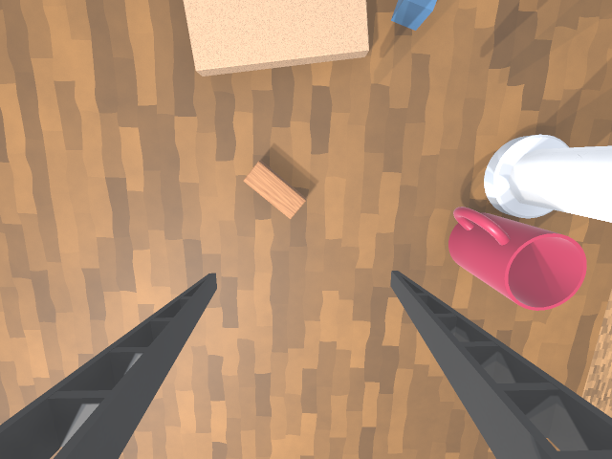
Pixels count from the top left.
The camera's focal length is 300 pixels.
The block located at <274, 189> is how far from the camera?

Its depth is about 31.9cm.

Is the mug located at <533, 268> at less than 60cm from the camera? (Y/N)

Y

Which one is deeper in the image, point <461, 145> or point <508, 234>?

point <461, 145>

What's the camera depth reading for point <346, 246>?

I'd estimate 36.0cm.

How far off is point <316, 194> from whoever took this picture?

Estimated at 34.6cm.

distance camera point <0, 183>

33.9cm or so.

